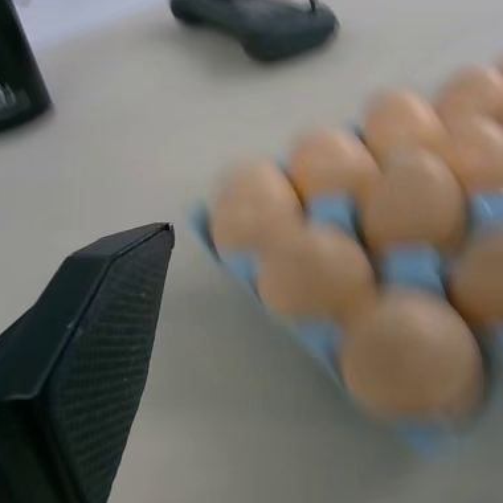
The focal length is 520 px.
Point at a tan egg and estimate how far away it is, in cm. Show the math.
Position in the image: (411, 360)
Endpoints: (342, 351), (479, 354)
Apparent span = sqrt((479 - 342)**2 + (354 - 351)**2) = 137 px
True span ~ 4.0 cm
Depth = focal length * true span / apparent span = 520 * 4.0 / 137 = 15.2 cm
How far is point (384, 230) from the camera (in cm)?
18.9
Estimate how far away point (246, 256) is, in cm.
19.0
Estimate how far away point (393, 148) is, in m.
0.230
